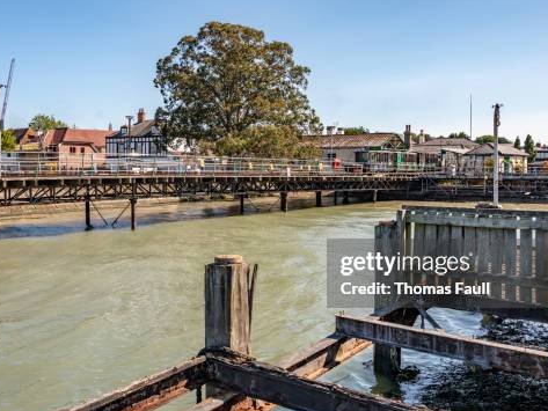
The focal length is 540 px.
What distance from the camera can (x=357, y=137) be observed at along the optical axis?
72.8 m

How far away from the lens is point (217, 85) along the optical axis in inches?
2038

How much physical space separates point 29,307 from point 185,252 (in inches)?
356

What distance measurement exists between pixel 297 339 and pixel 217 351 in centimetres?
541

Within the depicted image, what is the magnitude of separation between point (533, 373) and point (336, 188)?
41.4 m

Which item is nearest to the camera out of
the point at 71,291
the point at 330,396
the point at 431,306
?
the point at 330,396

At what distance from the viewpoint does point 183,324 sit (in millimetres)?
12081

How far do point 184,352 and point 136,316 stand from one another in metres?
3.16

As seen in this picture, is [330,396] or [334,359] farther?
[334,359]

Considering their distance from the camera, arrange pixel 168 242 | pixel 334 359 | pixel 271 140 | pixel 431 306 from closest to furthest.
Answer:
1. pixel 334 359
2. pixel 431 306
3. pixel 168 242
4. pixel 271 140

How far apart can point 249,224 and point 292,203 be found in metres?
18.4

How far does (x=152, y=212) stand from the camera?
4118 centimetres

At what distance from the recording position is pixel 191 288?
15851mm

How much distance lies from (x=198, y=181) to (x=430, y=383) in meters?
27.8

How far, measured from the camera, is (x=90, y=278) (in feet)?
56.7

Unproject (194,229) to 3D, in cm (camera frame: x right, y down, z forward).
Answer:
(-443, 134, 2995)

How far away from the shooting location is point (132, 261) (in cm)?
2044

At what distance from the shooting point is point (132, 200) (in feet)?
98.7

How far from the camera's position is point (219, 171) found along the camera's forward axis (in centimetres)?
3667

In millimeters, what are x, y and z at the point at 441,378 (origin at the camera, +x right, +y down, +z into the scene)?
(2553, 2624, 8360)

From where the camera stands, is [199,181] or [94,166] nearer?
[94,166]

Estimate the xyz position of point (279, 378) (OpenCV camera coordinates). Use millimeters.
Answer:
(51, 1557, 4930)
